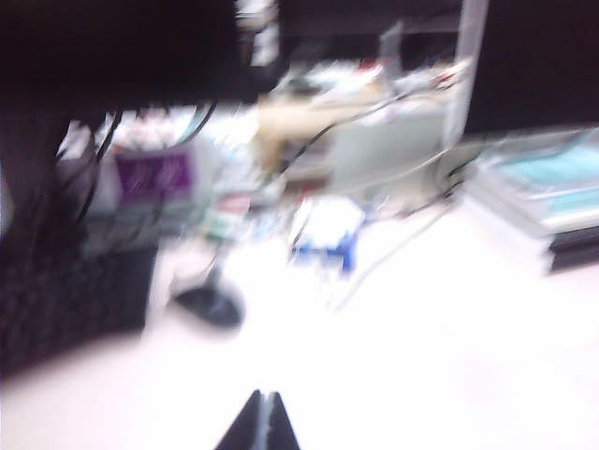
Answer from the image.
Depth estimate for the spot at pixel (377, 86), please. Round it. In camera coordinates, the spot at pixel (377, 86) has a depth of 0.94 metres.
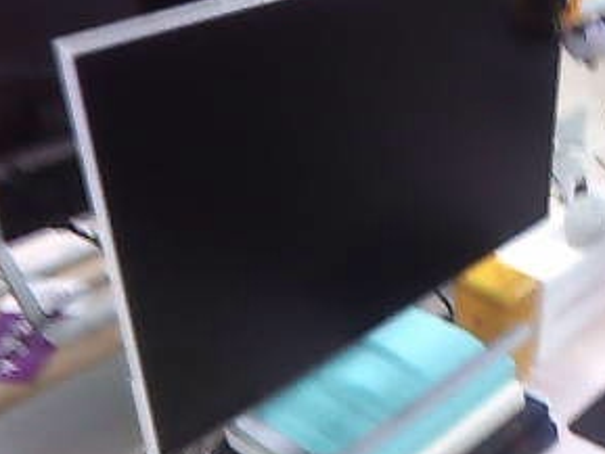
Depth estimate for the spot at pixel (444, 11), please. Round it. In camera coordinates, the spot at pixel (444, 11) has a depth of 0.79 metres.
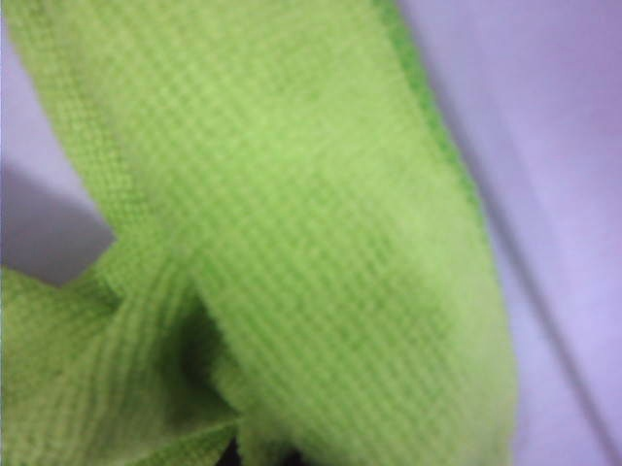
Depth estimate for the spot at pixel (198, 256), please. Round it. In camera coordinates, the spot at pixel (198, 256) has a depth of 0.07 metres.
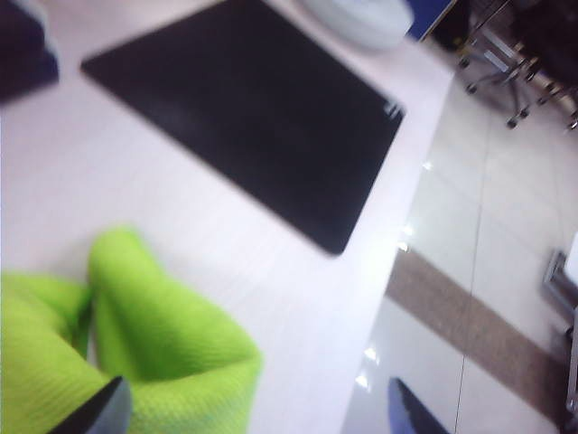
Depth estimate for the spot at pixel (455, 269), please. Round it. In camera coordinates, the spot at pixel (455, 269) has a depth of 1.72 metres.
